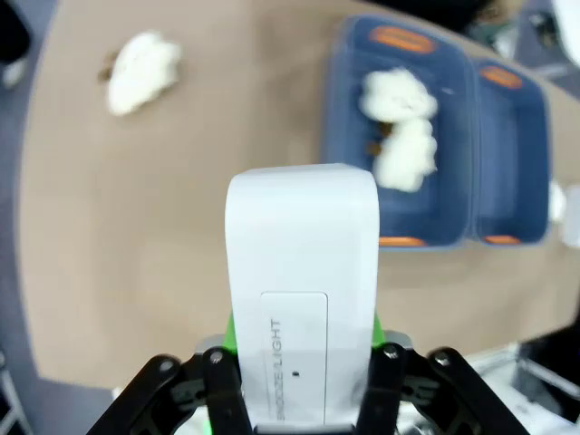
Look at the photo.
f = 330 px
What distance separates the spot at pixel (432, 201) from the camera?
About 46 centimeters
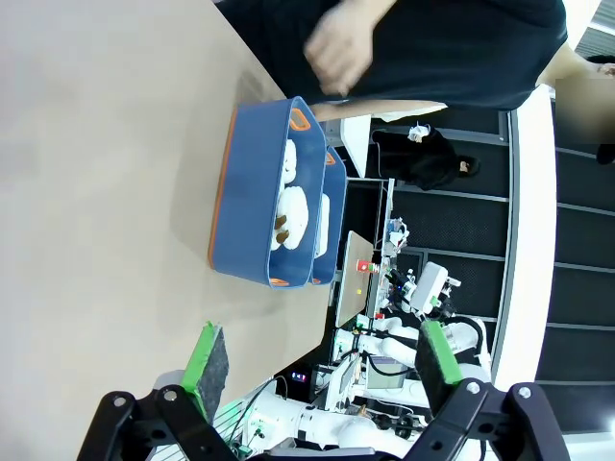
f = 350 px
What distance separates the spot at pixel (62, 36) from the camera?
About 20 centimeters
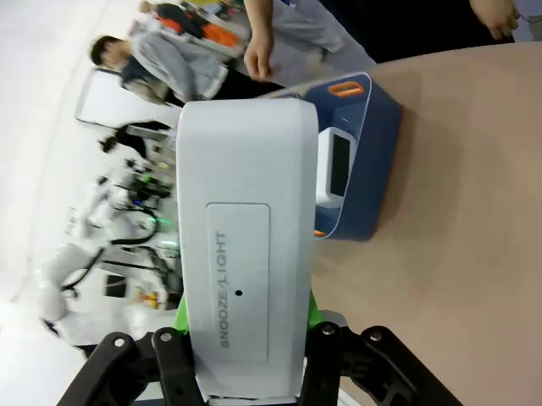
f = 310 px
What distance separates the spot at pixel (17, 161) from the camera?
About 369 centimeters
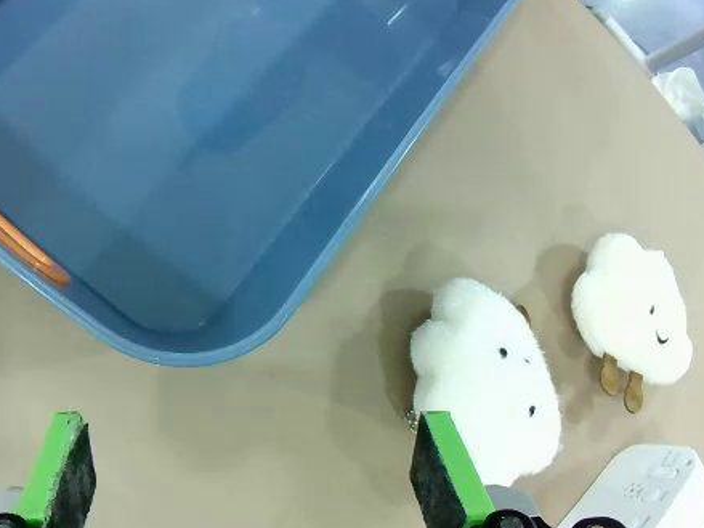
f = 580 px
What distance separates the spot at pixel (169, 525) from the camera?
About 23 centimeters
